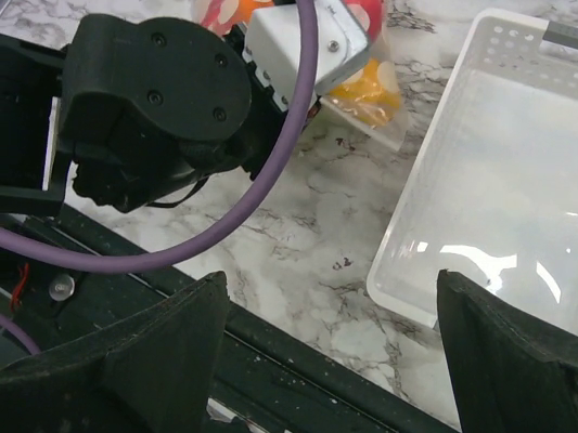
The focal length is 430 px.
(1) What's the approach distance from the fingertips to the basket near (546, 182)?
Solution: Approximately 23.3cm.
(2) Is the target, the basket, left or right of where the fingers are?
Solution: Right.
